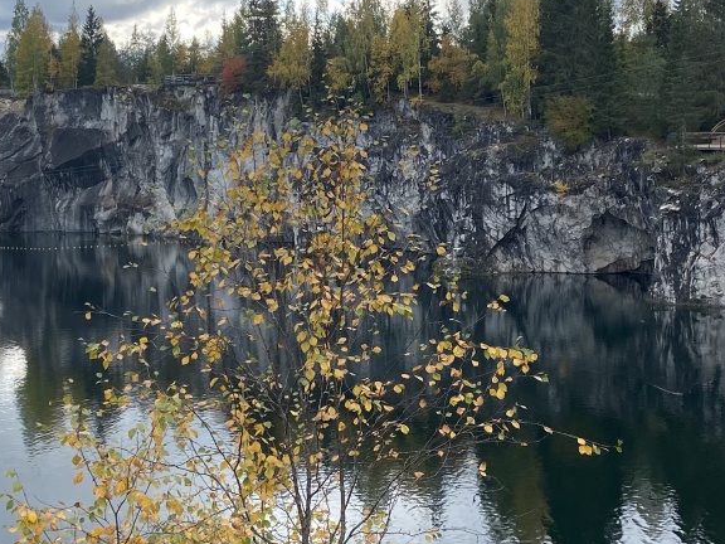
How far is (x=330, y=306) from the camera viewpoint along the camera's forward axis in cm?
904

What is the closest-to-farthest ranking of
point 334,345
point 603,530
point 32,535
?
point 32,535, point 334,345, point 603,530

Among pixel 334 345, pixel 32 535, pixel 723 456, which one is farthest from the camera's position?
pixel 723 456

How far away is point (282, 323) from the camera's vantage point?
1044cm

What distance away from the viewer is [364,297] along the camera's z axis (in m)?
9.35

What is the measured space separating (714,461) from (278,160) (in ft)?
132

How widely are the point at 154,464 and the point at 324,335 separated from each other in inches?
77.2

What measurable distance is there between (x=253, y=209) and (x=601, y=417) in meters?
45.1

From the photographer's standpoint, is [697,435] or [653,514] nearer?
[653,514]

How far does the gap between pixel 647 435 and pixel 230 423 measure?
42389 millimetres

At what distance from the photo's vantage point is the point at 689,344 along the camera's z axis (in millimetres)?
69271

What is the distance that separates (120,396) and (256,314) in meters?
1.88

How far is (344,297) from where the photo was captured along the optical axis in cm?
934

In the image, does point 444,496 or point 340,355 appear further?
point 444,496

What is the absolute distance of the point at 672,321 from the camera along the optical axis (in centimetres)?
7812

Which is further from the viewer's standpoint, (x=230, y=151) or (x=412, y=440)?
(x=412, y=440)

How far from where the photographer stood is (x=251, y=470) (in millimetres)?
9388

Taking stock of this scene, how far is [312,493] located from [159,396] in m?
2.18

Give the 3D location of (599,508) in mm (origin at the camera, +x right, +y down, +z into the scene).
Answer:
(9370, 9226, 39241)

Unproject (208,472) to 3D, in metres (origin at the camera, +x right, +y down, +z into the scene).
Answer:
(-1.46, 1.88, 9.43)

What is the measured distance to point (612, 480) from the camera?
4252 centimetres

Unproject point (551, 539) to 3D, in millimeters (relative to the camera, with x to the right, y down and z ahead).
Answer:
(6906, 9653, 36326)

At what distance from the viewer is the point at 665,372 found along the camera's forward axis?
61.4 m
